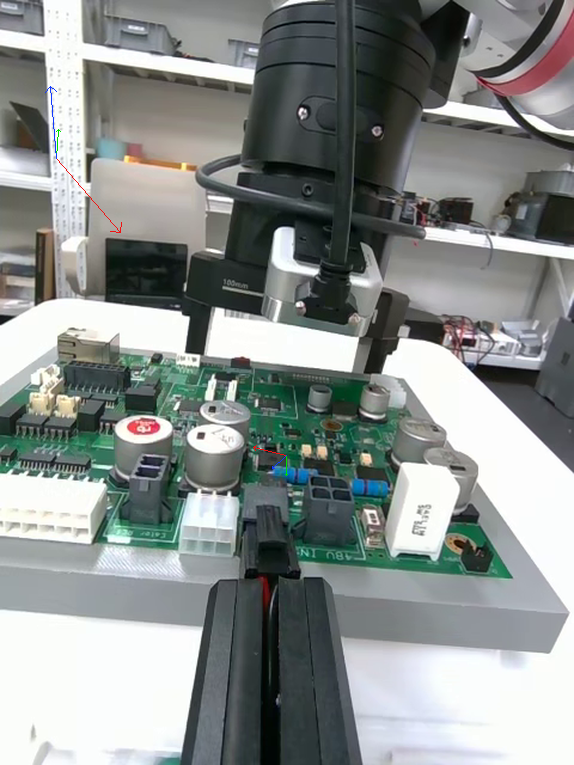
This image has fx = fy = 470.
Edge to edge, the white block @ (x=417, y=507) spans 0.6 in.
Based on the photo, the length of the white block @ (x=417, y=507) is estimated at 1.0 in.
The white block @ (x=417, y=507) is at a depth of 5.0 in.
